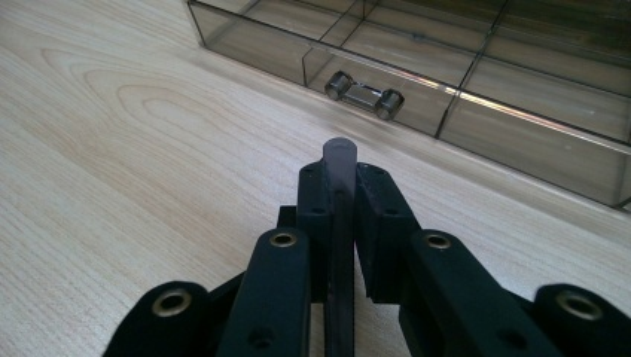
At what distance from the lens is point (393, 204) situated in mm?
77

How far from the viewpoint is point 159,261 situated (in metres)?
0.122

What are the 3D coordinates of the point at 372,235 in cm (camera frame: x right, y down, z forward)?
(1.4, 1.3, 7.6)

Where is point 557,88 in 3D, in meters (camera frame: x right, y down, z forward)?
(0.122, -0.045, 0.161)

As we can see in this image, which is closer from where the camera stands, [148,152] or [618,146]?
[618,146]

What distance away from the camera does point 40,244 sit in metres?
0.129

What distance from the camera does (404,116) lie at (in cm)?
14.9

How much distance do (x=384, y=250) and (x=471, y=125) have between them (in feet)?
0.325

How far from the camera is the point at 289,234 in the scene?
0.071 meters

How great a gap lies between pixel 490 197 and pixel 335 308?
0.084 metres

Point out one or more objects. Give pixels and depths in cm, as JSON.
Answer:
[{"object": "small metal handle", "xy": [363, 94], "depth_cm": 14.5}]

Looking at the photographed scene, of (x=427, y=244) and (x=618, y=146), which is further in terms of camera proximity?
(x=618, y=146)

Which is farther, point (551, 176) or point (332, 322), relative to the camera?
point (551, 176)

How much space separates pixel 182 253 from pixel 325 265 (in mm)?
72

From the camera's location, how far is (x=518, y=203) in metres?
0.128

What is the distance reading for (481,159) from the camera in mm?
141

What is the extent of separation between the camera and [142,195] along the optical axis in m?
0.139

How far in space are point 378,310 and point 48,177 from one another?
0.512 feet
